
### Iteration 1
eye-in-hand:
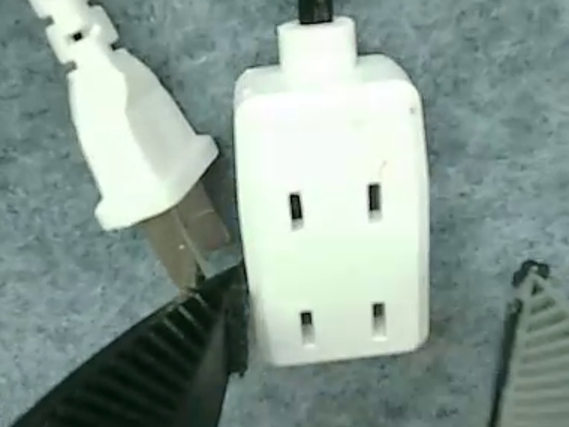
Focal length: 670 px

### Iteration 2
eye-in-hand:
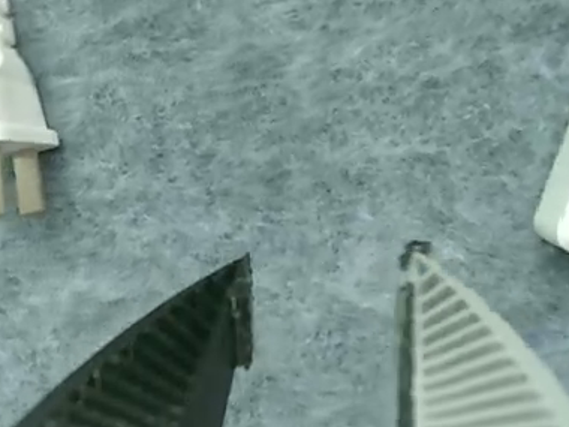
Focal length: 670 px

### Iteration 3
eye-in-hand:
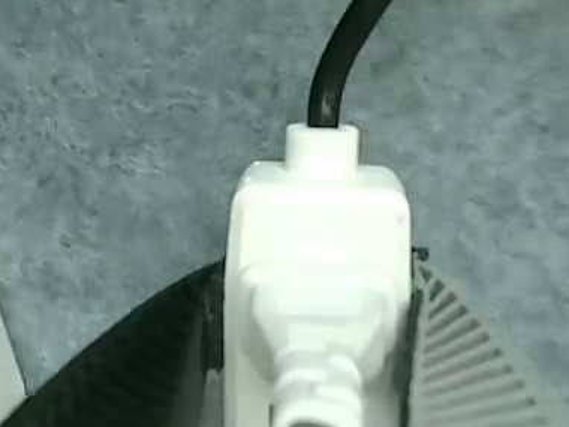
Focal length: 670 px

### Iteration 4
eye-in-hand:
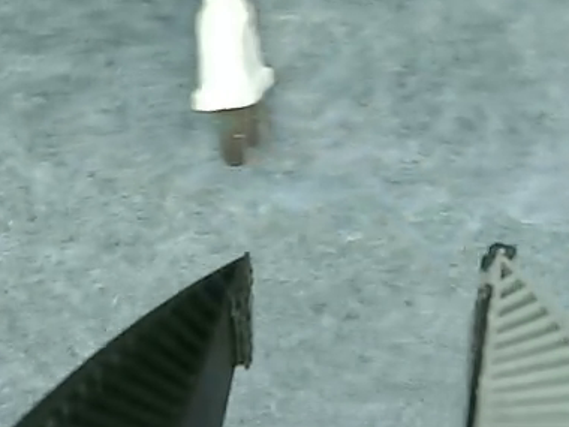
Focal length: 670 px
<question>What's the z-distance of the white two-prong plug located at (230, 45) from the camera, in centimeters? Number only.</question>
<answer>14.5</answer>
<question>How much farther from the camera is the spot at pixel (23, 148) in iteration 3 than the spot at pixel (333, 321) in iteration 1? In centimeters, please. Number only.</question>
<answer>2.8</answer>
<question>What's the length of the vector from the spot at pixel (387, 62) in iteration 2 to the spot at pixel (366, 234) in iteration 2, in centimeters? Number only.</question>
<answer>4.0</answer>
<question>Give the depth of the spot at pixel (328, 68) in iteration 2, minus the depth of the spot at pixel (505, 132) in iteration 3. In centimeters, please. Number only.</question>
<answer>2.0</answer>
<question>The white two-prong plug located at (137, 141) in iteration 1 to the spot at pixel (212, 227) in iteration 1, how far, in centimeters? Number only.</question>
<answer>2.1</answer>
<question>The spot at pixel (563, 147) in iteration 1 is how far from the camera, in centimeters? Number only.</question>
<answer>11.9</answer>
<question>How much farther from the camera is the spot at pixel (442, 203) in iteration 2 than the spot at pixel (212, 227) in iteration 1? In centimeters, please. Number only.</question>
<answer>4.2</answer>
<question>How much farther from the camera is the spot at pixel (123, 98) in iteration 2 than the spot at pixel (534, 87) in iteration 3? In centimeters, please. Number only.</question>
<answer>2.9</answer>
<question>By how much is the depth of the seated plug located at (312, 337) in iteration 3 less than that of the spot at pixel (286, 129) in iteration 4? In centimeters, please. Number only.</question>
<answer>7.1</answer>
